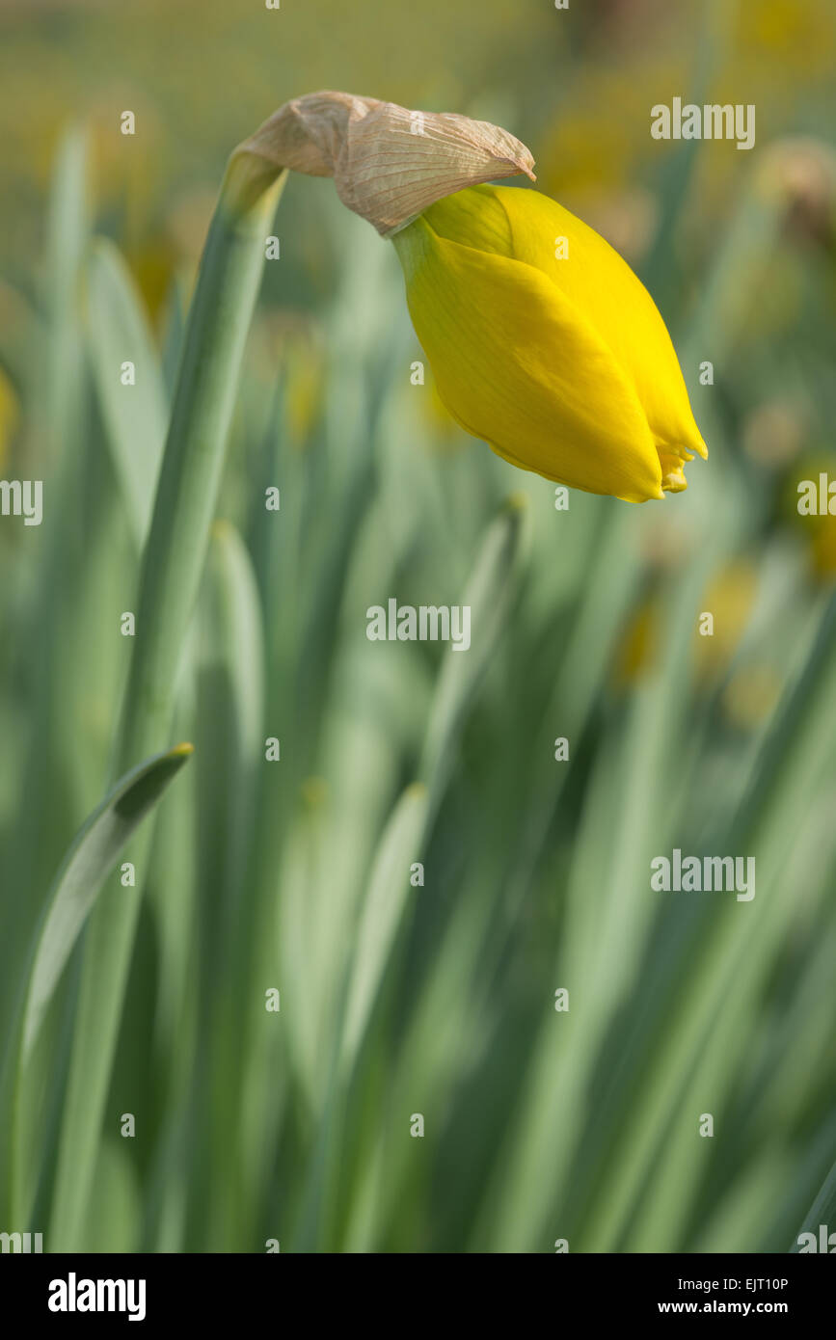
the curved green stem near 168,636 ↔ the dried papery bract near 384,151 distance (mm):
54
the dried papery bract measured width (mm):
12
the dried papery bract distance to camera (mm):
157
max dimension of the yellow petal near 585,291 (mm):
33
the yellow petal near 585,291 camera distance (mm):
155
